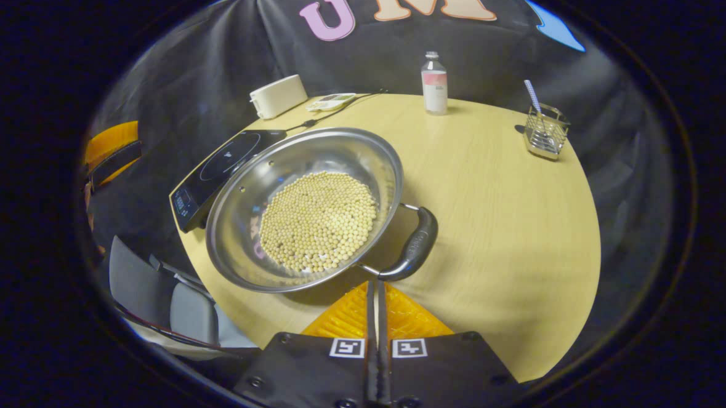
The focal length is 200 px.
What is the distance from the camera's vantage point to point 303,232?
252mm

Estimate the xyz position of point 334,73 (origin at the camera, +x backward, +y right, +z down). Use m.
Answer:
(-0.644, -0.131, -0.610)

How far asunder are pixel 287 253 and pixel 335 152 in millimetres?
185

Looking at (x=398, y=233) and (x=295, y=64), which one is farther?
(x=295, y=64)

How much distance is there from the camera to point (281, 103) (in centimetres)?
63.7

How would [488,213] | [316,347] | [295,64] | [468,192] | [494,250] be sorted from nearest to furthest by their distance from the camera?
1. [316,347]
2. [494,250]
3. [488,213]
4. [468,192]
5. [295,64]

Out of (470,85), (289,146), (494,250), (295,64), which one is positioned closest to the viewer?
(494,250)

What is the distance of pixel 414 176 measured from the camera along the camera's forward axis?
30.1 centimetres

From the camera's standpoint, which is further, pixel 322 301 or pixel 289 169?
pixel 289 169

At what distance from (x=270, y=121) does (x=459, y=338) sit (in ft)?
2.791

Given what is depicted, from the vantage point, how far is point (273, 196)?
30.5 centimetres

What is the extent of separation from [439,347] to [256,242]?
0.269m

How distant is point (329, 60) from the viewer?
1.929 ft

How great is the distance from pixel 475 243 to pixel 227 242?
0.325m

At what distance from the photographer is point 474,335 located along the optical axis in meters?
0.061

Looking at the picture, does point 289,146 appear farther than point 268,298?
Yes

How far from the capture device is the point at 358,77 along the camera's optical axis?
621 mm

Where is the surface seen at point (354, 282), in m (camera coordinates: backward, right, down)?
(-0.210, -0.011, 0.101)

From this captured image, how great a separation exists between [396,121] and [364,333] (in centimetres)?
47.5

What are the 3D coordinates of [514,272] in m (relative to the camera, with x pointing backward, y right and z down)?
(-0.167, 0.174, 0.091)

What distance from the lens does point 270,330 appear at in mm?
180

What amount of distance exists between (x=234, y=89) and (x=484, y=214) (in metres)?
1.045

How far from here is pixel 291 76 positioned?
0.609 m
